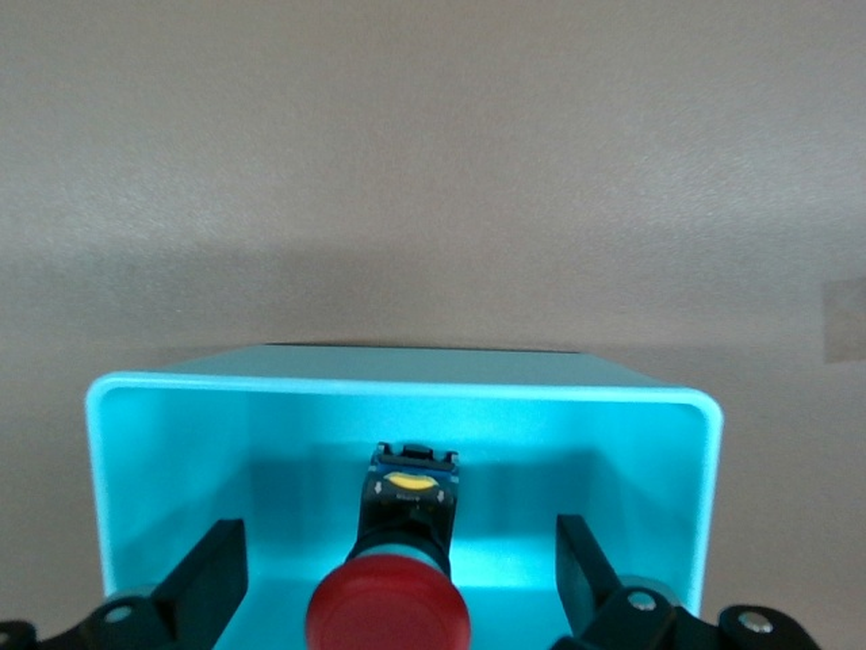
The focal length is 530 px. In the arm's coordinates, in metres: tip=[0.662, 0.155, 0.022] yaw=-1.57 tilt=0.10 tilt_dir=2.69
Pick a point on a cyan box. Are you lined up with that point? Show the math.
Cyan box: pixel (406, 390)
Where the gripper would land: (412, 485)
Error right in the image ≈ 0.006 m
Error up in the image ≈ 0.057 m
Image right, in the arm's axes = (cos(yaw), sin(yaw)) = (cos(-1.57), sin(-1.57)) = (0.001, -1.000)
Image up, in the arm's axes = (-sin(yaw), cos(yaw)) = (1.000, 0.001)
Move = error right × image right + error up × image up = 0.006 × (0.001, -1.000) + 0.057 × (1.000, 0.001) = (0.057, -0.006) m
Goal = tip + move = (0.662, 0.155) + (0.057, -0.006) = (0.719, 0.149) m
Length of the move = √(0.057² + (-0.006)²) = 0.057 m
Lined up (within 0.02 m)? 0.057 ≥ 0.02, so no
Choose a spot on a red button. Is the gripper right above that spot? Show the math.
Red button: pixel (390, 616)
Where the gripper would land: (412, 485)
Error right in the image ≈ 0.002 m
Error up in the image ≈ 0.010 m (measured parallel to the ground, though from here the point appears below the landing spot)
Image right, in the arm's axes = (cos(yaw), sin(yaw)) = (cos(-1.57), sin(-1.57)) = (0.001, -1.000)
Image up, in the arm's axes = (-sin(yaw), cos(yaw)) = (1.000, 0.001)
Move = error right × image right + error up × image up = 0.002 × (0.001, -1.000) + 0.010 × (1.000, 0.001) = (0.010, -0.002) m
Goal = tip + move = (0.662, 0.155) + (0.010, -0.002) = (0.672, 0.153) m
Length of the move = √(0.010² + (-0.002)²) = 0.010 m
Lined up (within 0.02 m)? 0.010 < 0.02, so yes
